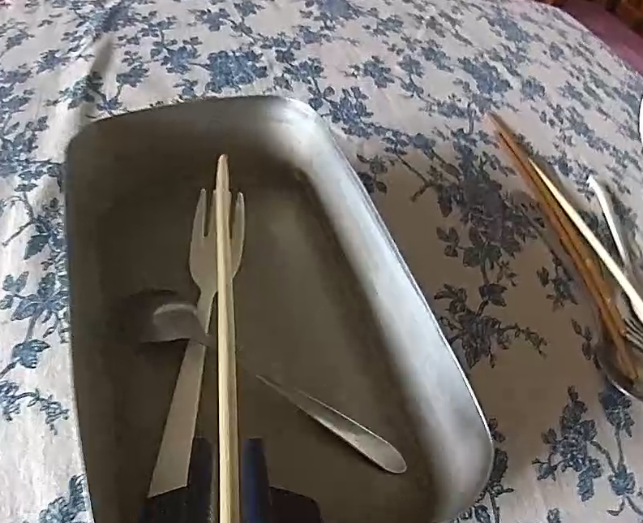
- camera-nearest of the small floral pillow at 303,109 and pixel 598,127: Small floral pillow not visible.
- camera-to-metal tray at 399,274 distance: 0.19 m.
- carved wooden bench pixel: Not in frame.
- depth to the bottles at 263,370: Not in the image.
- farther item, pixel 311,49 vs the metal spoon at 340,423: Pixel 311,49.
